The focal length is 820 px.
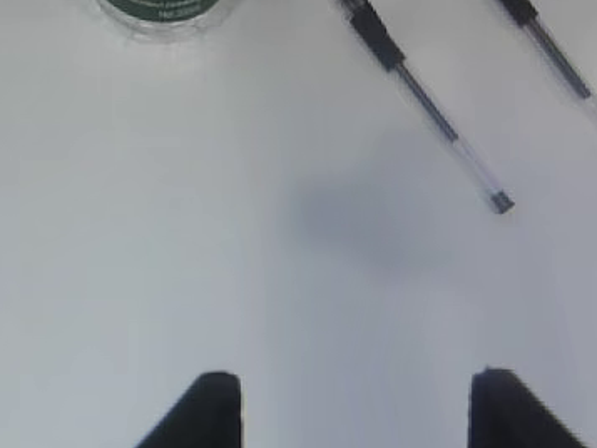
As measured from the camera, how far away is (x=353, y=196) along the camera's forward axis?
35.8cm

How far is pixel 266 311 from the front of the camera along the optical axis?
341 mm

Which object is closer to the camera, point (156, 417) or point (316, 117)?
point (156, 417)

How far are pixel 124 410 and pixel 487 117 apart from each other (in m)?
0.20

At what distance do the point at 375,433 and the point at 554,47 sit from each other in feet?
0.65

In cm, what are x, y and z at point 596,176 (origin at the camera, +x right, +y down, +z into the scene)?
(13.8, -2.2, 37.5)

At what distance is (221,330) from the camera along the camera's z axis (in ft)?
1.11

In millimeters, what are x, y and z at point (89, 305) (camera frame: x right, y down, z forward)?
(-83, 32, 333)

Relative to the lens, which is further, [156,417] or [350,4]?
[350,4]

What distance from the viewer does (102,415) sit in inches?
12.76

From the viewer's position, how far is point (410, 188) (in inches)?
14.26

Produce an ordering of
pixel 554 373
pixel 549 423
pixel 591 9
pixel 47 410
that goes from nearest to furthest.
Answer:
1. pixel 549 423
2. pixel 47 410
3. pixel 554 373
4. pixel 591 9

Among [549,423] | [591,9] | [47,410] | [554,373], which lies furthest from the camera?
[591,9]

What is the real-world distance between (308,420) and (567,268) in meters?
0.13

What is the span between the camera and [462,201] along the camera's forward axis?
1.194 ft

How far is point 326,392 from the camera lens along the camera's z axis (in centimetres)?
33.7

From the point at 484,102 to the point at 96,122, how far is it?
0.568ft

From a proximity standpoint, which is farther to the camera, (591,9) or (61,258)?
(591,9)

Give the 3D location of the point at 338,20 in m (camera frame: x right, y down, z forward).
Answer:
(0.019, -0.093, 0.377)

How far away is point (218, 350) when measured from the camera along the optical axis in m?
0.34

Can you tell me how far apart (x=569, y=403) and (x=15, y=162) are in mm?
252

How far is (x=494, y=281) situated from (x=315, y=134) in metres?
0.10

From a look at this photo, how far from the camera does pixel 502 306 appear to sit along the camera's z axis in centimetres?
35.5
